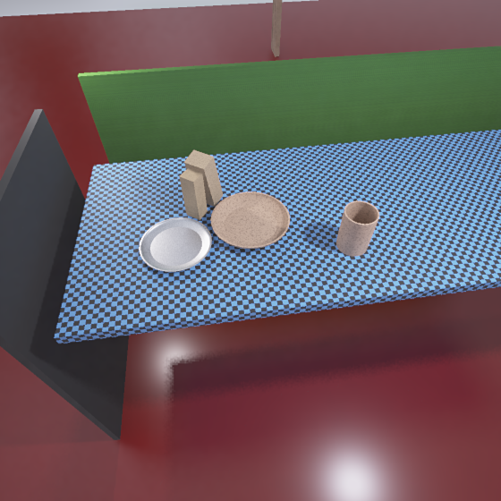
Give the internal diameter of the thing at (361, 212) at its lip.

0.070m

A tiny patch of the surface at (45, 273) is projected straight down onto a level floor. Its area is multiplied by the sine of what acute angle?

0°

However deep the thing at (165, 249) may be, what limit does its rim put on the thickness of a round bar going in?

0.168m

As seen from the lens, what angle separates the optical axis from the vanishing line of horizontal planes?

50°

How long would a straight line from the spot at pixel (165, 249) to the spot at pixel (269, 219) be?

0.275m

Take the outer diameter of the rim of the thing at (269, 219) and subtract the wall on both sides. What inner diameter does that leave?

0.190m

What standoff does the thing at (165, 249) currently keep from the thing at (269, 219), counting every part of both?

0.012m

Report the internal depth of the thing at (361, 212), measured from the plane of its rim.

0.106m

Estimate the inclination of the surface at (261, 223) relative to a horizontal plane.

0°

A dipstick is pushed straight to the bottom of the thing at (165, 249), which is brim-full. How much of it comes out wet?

0.010m

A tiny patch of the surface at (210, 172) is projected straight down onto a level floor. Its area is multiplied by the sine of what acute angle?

0°

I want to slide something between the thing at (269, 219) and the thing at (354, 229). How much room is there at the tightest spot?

0.119m

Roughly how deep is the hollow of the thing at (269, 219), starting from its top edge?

0.023m

